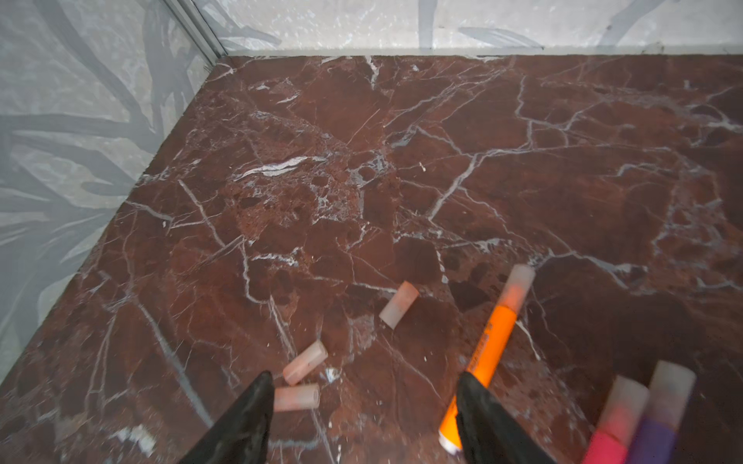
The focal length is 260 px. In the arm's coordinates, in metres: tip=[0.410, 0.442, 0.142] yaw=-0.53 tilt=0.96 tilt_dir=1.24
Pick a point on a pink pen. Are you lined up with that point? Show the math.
Pink pen: at (612, 435)
Where the gripper would land, going straight down: (403, 377)
Error right in the image ≈ 0.123 m
Error up in the image ≈ -0.029 m
Image right, in the arm's axes = (cos(yaw), sin(yaw)) = (cos(-0.53), sin(-0.53)) = (0.863, -0.506)
Image up, in the arm's axes = (-sin(yaw), cos(yaw)) = (0.506, 0.863)
Move = error right × image right + error up × image up = 0.123 × (0.863, -0.506) + (-0.029) × (0.506, 0.863) = (0.091, -0.087) m
Goal = tip + move = (0.410, 0.442) + (0.091, -0.087) = (0.501, 0.355) m
Length of the move = √(0.091² + (-0.087)²) = 0.126 m
Lined up (within 0.02 m)? 0.126 ≥ 0.02, so no
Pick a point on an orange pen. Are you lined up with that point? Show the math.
Orange pen: at (501, 321)
Where the gripper would land, going straight down: (403, 377)
Error right in the image ≈ 0.076 m
Error up in the image ≈ 0.034 m
Image right, in the arm's axes = (cos(yaw), sin(yaw)) = (cos(-0.53), sin(-0.53)) = (0.863, -0.506)
Image up, in the arm's axes = (-sin(yaw), cos(yaw)) = (0.506, 0.863)
Move = error right × image right + error up × image up = 0.076 × (0.863, -0.506) + 0.034 × (0.506, 0.863) = (0.083, -0.009) m
Goal = tip + move = (0.410, 0.442) + (0.083, -0.009) = (0.493, 0.433) m
Length of the move = √(0.083² + (-0.009)²) = 0.083 m
Lined up (within 0.02 m)? 0.083 ≥ 0.02, so no
